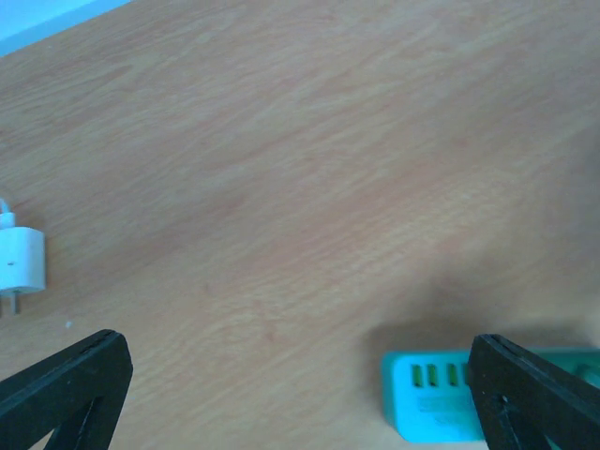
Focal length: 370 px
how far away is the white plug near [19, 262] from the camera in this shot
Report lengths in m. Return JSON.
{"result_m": 0.244}

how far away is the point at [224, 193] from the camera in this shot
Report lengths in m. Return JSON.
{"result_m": 0.285}

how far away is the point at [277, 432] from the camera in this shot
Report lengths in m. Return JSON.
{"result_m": 0.239}

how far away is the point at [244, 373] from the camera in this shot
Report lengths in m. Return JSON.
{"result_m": 0.249}

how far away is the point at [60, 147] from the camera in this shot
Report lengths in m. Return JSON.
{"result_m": 0.296}

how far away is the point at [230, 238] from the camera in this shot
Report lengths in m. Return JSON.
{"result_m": 0.276}

